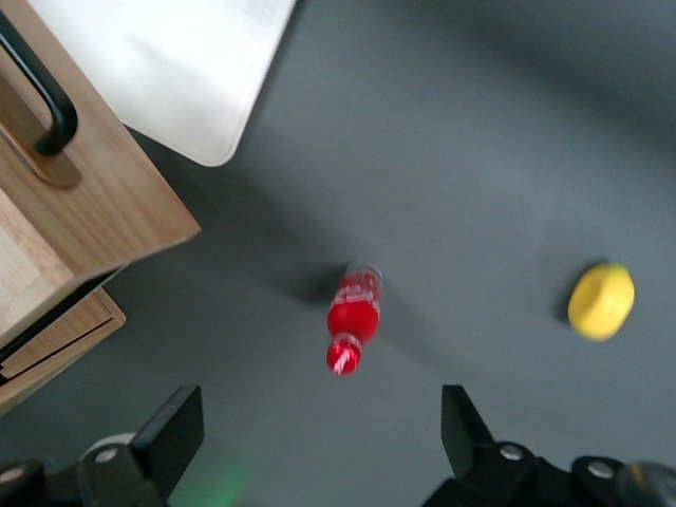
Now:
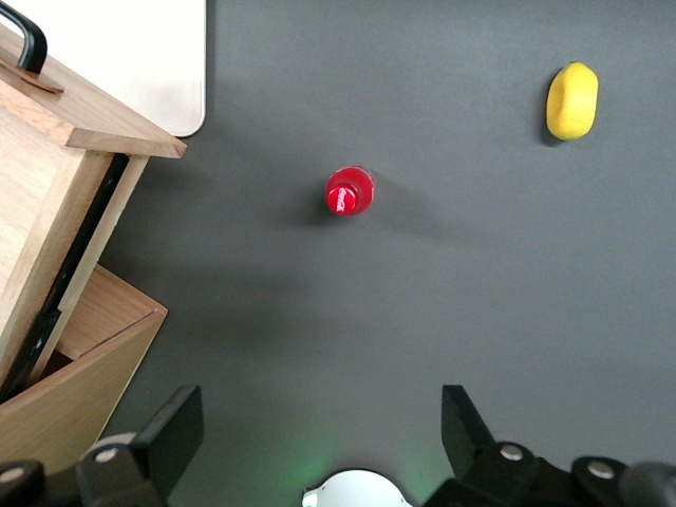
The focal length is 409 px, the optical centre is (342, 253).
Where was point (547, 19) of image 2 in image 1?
[613, 208]
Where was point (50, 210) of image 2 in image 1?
[20, 307]
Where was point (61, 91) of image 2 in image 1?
[77, 182]
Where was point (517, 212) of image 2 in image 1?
[503, 367]
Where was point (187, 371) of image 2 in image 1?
[127, 380]
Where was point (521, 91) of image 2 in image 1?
[558, 262]
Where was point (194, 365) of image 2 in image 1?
[136, 378]
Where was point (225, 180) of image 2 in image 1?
[231, 223]
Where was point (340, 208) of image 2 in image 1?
[337, 367]
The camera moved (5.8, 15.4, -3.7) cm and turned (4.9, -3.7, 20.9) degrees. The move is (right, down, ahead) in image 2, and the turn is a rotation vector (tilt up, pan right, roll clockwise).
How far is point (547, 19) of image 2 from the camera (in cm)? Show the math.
Match in image 1: (613, 208)
Lens distortion: small
Corrected for the turn = (613, 208) rotated by (-4.9, 3.7, -20.9) degrees = (618, 140)
Disparity in y = 140 − 19 = 121 px
Pixels from centre = 140 − 253 = -113 px
Depth = (focal length × move down − pixels from centre × move ahead) ÷ disparity = (409 × 15.4 − (-113) × (-3.7)) ÷ 121 = (6298.6 − 418.1) ÷ 121 = 5880.5 ÷ 121 = 48.6 cm
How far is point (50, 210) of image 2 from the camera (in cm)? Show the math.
Match in image 1: (20, 307)
Lens distortion: small
Corrected for the turn = (20, 307) rotated by (-4.9, 3.7, -20.9) degrees = (98, 444)
Disparity in y = 444 − 210 = 234 px
Pixels from centre = 444 − 253 = 191 px
Depth = (focal length × move down − pixels from centre × move ahead) ÷ disparity = (409 × 15.4 − 191 × (-3.7)) ÷ 234 = (6298.6 − (-706.7)) ÷ 234 = 7005.3 ÷ 234 = 29.9 cm
